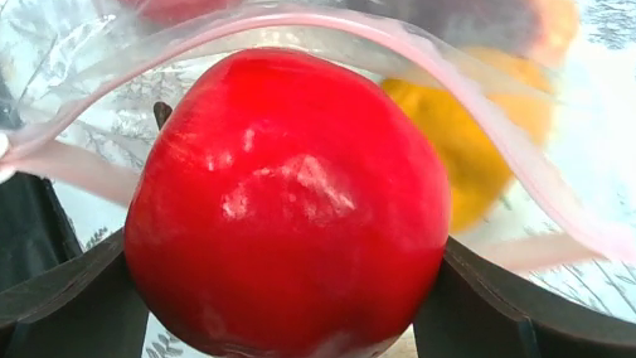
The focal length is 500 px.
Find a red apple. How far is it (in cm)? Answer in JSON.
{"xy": [289, 223], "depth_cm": 9.1}
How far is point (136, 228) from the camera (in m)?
0.10
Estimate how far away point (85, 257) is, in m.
0.11
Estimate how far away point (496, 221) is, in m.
0.22
